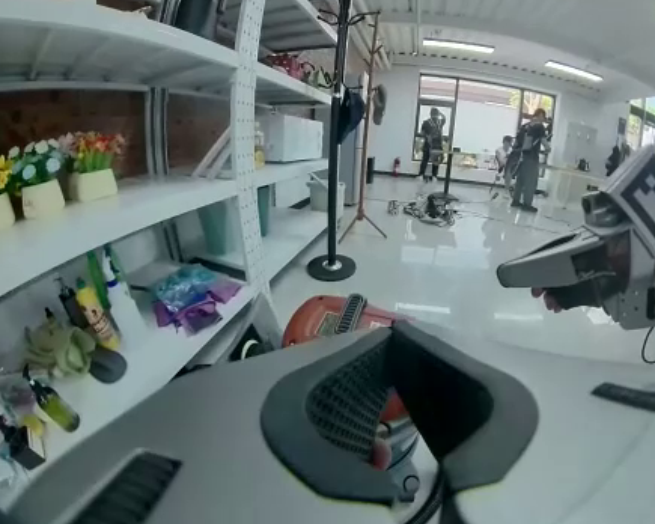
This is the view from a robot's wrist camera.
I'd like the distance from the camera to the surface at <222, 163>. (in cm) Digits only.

84

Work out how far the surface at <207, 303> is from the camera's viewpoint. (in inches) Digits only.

31

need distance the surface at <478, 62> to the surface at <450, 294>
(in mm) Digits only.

5253

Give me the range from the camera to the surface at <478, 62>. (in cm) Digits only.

288

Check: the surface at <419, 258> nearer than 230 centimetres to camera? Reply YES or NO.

YES.

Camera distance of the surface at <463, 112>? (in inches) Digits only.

140

